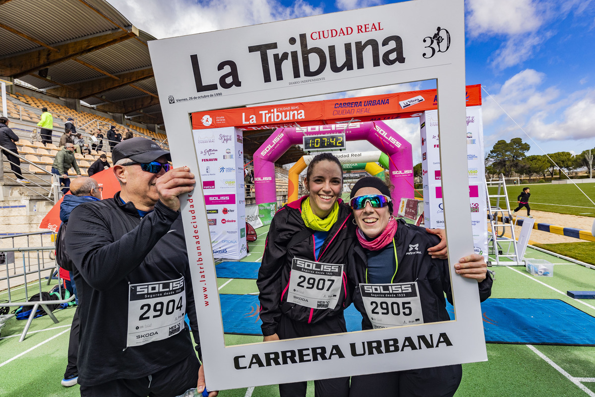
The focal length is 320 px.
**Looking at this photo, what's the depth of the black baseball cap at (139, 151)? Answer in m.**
From where the picture was taken, the black baseball cap at (139, 151) is about 1.35 metres away.

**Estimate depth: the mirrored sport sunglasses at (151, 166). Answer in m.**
The estimated depth of the mirrored sport sunglasses at (151, 166) from the camera is 1.37 metres.

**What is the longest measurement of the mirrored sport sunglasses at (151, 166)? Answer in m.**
The longest visible dimension of the mirrored sport sunglasses at (151, 166) is 0.21 metres.

